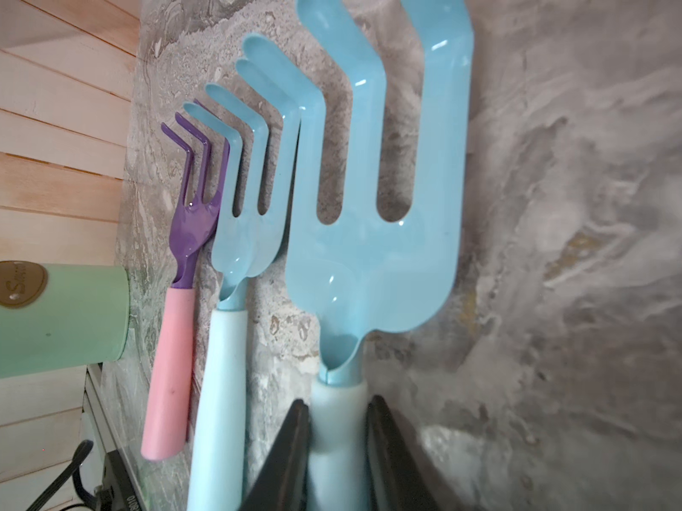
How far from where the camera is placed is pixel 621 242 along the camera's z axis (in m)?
0.06

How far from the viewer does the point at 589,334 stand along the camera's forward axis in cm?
6.5

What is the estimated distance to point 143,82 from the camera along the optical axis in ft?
1.12

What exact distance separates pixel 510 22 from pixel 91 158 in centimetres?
58.1

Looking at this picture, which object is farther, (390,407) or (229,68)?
(229,68)

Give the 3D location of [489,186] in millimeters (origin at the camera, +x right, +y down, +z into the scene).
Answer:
(41, -18, 80)

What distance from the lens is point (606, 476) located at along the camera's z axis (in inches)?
2.43

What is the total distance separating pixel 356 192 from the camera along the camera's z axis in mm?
104

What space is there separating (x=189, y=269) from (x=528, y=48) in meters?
0.20

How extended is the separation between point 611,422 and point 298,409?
0.08 metres

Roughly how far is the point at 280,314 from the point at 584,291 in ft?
0.37

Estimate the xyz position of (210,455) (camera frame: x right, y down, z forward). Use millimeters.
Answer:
(-63, 90, 139)

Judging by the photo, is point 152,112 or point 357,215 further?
point 152,112

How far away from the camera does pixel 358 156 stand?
10.5 centimetres

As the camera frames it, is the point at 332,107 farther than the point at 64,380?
No

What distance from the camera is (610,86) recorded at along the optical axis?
0.07 m

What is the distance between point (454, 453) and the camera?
82mm
